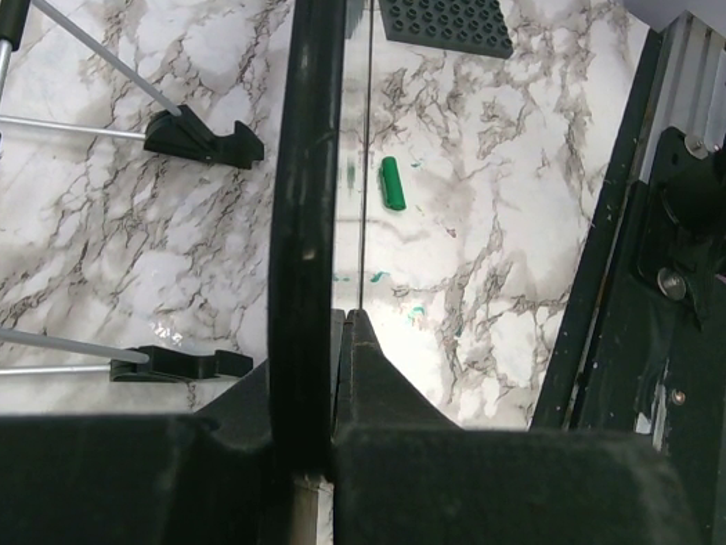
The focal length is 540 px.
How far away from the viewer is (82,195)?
32.2 cm

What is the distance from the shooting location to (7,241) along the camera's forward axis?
0.298 metres

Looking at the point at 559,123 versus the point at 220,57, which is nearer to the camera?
the point at 220,57

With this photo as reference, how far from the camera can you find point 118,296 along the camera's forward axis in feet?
1.016

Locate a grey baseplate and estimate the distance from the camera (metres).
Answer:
(443, 0), 0.494 metres

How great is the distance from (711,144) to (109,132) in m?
0.581

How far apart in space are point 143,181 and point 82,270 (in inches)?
2.68

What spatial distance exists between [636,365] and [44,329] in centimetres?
41.5

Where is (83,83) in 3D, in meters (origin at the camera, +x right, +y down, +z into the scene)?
(-0.184, -0.125, 0.348)

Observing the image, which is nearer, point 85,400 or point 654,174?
point 85,400

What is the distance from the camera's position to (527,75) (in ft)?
1.680

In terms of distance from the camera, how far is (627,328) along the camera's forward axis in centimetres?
43.9

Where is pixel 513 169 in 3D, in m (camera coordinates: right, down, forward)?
(0.128, -0.088, 0.459)

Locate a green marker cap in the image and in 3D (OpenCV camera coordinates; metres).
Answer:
(393, 184), at (0.022, -0.065, 0.397)

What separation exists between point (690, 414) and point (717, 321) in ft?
0.329

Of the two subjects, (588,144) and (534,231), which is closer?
(534,231)

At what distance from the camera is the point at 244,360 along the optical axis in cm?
30.9

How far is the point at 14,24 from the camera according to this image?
0.218 metres

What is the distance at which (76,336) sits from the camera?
295 mm
